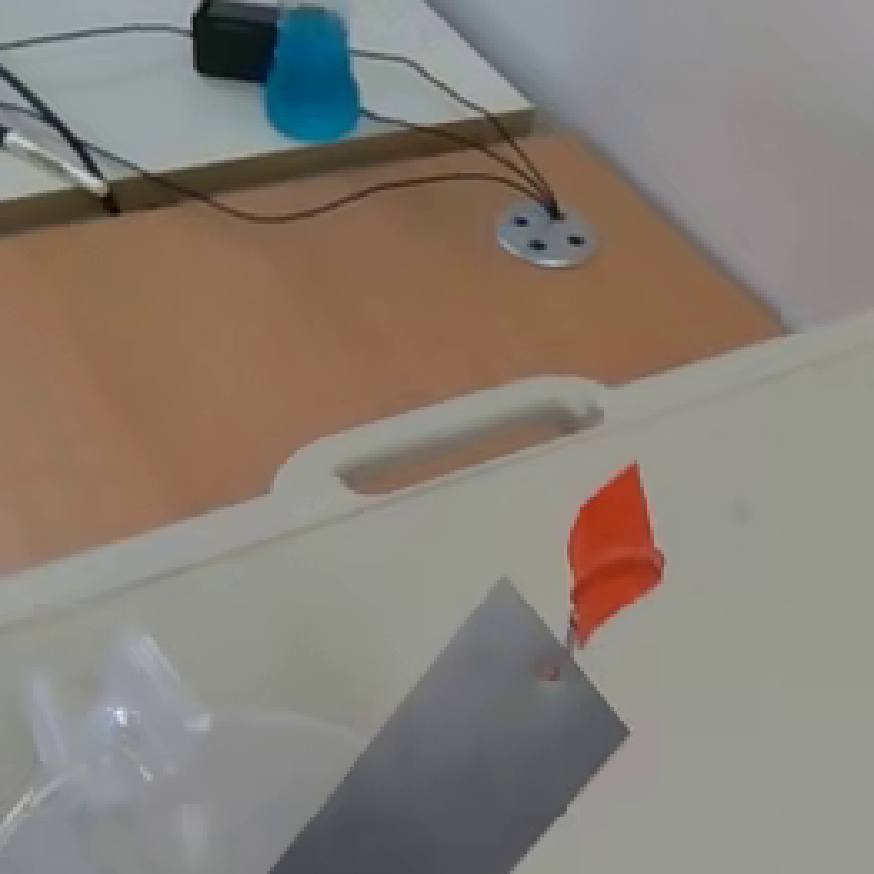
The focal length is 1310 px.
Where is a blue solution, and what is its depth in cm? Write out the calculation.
Position in the image: (311, 91)
Endpoints: (311, 8), (311, 141)
Apparent size = 141 - 8 = 133 px
Actual size ≈ 9.1 cm
Depth = focal length × actual size / apparent size = 1310 × 9.1 / 133 = 89.6 cm
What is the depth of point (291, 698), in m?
0.372
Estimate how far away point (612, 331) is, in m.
0.864
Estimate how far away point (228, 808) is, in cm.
27.6
